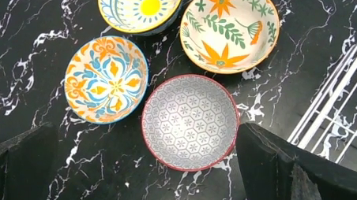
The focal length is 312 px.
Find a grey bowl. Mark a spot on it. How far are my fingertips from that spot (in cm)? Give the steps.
Where the fingertips would meet: pixel (147, 128), depth ≈ 14.9 cm
Grey bowl: pixel (190, 123), depth ≈ 40.7 cm
Ahead = object depth - fingertip depth = 40.7 - 14.9 = 25.8 cm
Right of the fingertips ≈ 4.3 cm
Down from the fingertips ≈ 2.2 cm
Total distance = √(ahead² + right² + down²) = √(25.8² + 4.3² + 2.2²) = 26.2 cm
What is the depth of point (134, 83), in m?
0.45
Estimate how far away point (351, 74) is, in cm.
29.8
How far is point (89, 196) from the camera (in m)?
0.44
